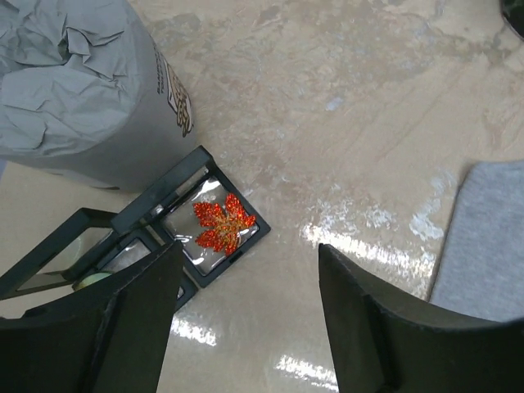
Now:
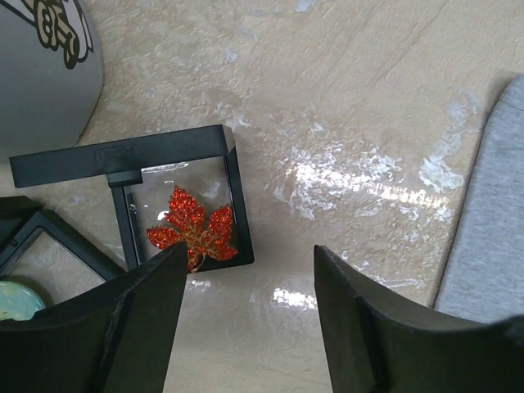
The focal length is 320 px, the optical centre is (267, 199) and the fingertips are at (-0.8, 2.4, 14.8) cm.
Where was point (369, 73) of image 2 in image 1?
[374, 153]
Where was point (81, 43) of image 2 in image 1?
[190, 122]
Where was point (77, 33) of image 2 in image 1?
[189, 117]
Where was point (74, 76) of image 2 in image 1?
[184, 141]
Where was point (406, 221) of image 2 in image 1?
[399, 260]
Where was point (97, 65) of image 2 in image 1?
[194, 134]
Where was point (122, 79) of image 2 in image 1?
[206, 144]
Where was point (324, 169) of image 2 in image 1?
[340, 216]
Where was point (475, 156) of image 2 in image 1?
[451, 216]
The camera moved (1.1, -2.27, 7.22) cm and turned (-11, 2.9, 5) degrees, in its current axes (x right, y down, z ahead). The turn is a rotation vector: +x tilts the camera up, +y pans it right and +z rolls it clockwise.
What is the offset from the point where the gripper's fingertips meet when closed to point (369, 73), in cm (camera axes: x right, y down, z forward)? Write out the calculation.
Match in image 1: (374, 153)
Lens distortion: small
With the camera's turn undone = (374, 153) rotated by (11, -2.9, -5) degrees = (354, 80)
Shift in x = 354 - 369 = -15 px
Pixels from centre = 354 - 267 = 87 px
Depth = (focal length · move right - pixels from centre · move ahead) / shift = (320 · 1.1 - 87 · 7.22) / (-15) = (352 - 628.14) / (-15) = -276.14 / (-15) = 18.4 cm
Right of the camera = (x - centre x) · depth / focal length = (369 - 267) · 18.4 / 320 = 5.9 cm
Down from the camera = (y - centre y) · depth / focal length = (73 - 199) · 18.4 / 320 = -7.2 cm
From the fingertips = (right, down, depth) - fingertips = (5.9, -7.2, 18.4) - (-0.8, 2.4, 14.8) = (6.7, -9.6, 3.6) cm
Would closing now pinch that exact spot? no
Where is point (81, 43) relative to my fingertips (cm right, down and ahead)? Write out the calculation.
Match in image 1: (190, 122)
Lens distortion: small
With the camera's turn undone = (190, 122) rotated by (11, -2.9, -5) degrees = (157, 60)
Shift in x = 157 - 81 = 76 px
Pixels from centre = 157 - 267 = -110 px
Depth = (focal length · move right - pixels from centre · move ahead) / shift = (320 · 1.1 - (-110) · 7.22) / 76 = (352 - (-794.2)) / 76 = 1146.2 / 76 = 15.1 cm
Right of the camera = (x - centre x) · depth / focal length = (81 - 267) · 15.1 / 320 = -8.8 cm
Down from the camera = (y - centre y) · depth / focal length = (43 - 199) · 15.1 / 320 = -7.4 cm
From the fingertips = (right, down, depth) - fingertips = (-8.8, -7.4, 15.1) - (-0.8, 2.4, 14.8) = (-8.0, -9.8, 0.3) cm
Would closing now pinch that exact spot? no
